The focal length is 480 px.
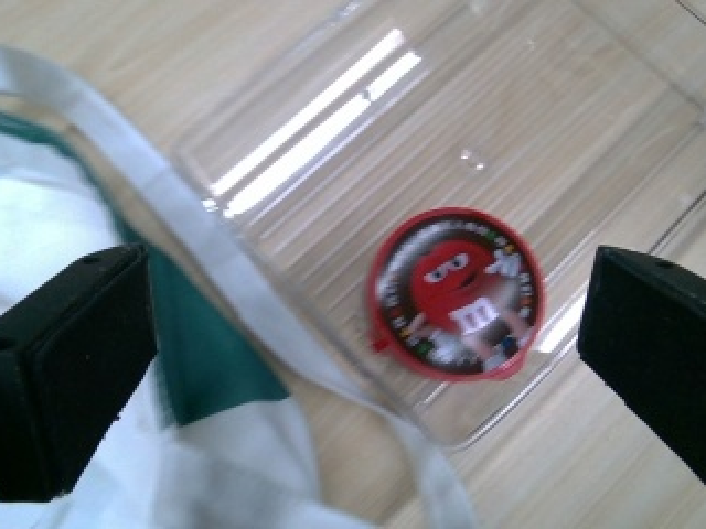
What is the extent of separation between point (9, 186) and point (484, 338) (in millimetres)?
207

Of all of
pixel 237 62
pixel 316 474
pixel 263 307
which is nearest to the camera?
pixel 316 474

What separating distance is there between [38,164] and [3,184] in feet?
0.078

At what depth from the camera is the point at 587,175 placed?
27.6 centimetres

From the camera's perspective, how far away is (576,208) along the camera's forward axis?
0.272 m

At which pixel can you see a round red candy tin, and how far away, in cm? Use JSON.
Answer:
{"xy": [455, 294], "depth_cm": 17.1}

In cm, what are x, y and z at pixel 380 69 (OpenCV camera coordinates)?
(1.6, -11.5, 28.2)

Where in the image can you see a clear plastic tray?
[484,133]

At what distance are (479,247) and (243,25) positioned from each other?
0.675ft

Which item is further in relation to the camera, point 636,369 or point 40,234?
point 40,234

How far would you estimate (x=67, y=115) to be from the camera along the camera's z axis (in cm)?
25.8

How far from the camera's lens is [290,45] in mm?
281

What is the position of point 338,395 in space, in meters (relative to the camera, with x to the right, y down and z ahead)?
(-0.007, 0.067, 0.244)

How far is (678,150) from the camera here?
283mm

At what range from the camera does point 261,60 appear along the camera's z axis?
0.914 ft

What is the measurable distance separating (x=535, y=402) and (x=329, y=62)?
220 millimetres

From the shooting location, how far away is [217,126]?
0.269m

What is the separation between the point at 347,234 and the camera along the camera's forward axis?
0.260 metres

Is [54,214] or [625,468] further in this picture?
[625,468]
